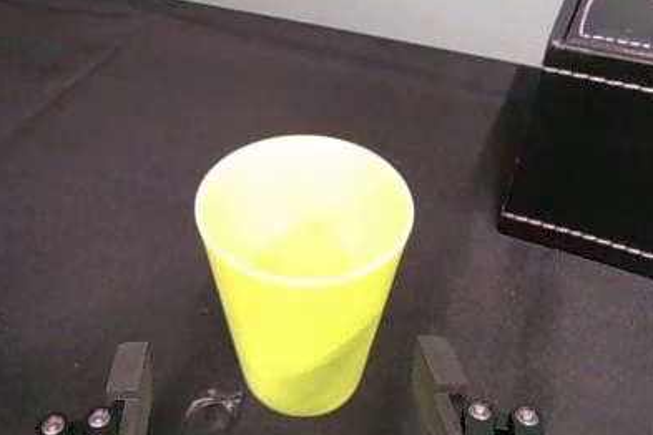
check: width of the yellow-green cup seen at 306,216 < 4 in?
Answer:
yes
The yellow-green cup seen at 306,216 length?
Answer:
8.8 cm
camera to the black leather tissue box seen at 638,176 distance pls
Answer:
24.2 cm
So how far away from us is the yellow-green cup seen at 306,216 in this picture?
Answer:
22.6 cm
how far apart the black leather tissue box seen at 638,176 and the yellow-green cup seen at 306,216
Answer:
12.7 cm
